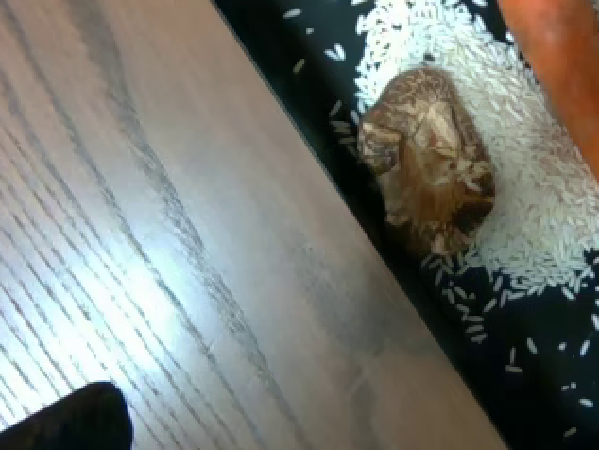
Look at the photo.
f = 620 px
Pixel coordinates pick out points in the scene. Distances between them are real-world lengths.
Query: distance from pixel (274, 394) to pixel (261, 403)?
Result: 0.6 centimetres
Query: In this picture, how far from the camera is pixel (163, 14)?
[1] 49.2 centimetres
[2] 23.0 centimetres
Result: [2]
Query: please estimate depth for pixel (490, 405)
[1] 23.2 centimetres
[2] 11.3 centimetres
[3] 47.9 centimetres
Result: [1]
Query: Pixel (163, 441) is how far from the camera?
[1] 53.9 centimetres
[2] 24.7 centimetres
Result: [2]
Query: Distance of pixel (295, 2) from camera < 12 centimetres?
[1] Yes
[2] No
Result: [2]
Query: what is distance of pixel (261, 403) to the camera
[1] 24.3 centimetres
[2] 44.5 centimetres
Result: [1]
